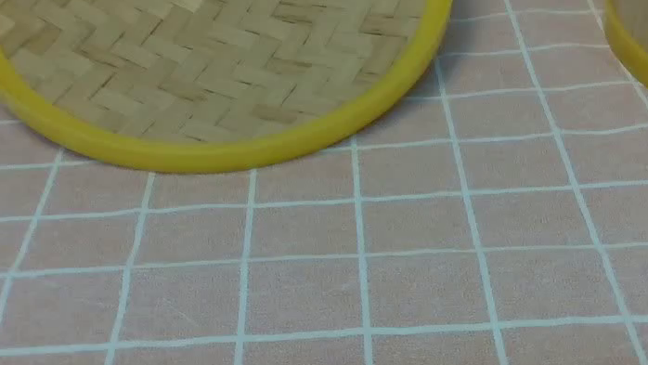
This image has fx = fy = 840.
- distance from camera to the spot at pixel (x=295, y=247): 34.0 cm
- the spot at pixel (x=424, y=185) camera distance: 36.8 cm
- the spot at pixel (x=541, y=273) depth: 32.1 cm
